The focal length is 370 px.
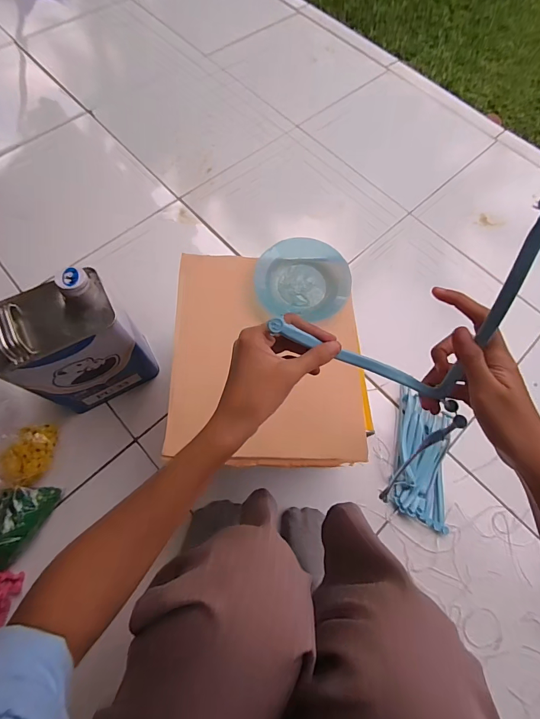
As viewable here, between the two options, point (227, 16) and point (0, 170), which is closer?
point (0, 170)

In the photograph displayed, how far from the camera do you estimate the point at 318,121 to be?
982 millimetres

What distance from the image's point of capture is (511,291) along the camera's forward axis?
25.6cm

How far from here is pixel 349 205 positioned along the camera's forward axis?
89.9cm

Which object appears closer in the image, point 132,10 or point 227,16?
point 132,10

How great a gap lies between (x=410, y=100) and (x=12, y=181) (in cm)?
110.5

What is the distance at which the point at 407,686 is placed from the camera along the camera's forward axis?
0.236 metres

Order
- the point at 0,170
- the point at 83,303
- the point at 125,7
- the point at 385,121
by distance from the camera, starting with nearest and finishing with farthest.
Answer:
1. the point at 83,303
2. the point at 0,170
3. the point at 385,121
4. the point at 125,7

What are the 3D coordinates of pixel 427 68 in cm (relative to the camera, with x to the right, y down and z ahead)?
(62.0, -114.4, 134.6)

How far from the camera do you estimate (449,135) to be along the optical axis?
0.967 metres

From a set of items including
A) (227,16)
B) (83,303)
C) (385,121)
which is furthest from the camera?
(227,16)

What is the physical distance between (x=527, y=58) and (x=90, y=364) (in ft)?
6.475

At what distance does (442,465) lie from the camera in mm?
660

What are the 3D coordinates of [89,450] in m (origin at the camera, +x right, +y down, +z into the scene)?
(-0.325, 0.160, 0.675)

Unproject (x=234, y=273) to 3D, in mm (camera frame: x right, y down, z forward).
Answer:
(-51, -126, 522)

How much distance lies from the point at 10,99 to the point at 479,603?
1927 mm

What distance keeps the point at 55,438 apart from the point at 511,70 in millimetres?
1962

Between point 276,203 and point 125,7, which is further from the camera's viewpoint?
point 125,7

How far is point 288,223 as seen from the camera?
2.996 ft

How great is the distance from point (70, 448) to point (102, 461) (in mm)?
59

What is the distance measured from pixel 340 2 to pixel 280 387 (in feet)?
6.295

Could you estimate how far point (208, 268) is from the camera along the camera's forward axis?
51.0 cm

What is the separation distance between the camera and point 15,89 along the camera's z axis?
124.3 centimetres
